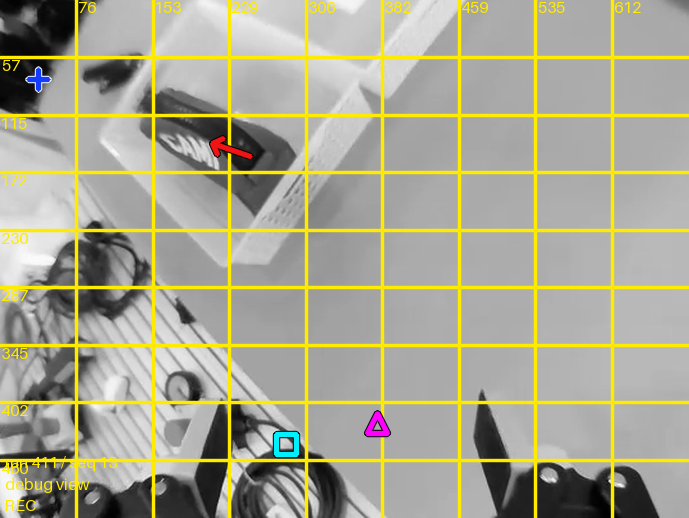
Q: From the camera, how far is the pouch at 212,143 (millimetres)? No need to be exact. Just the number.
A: 413
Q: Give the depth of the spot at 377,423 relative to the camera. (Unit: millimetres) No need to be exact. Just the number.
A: 410
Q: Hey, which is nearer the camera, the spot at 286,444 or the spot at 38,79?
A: spot at 286,444
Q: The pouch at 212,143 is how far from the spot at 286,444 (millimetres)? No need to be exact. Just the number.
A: 400
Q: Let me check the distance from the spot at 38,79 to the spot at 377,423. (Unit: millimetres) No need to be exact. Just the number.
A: 2982
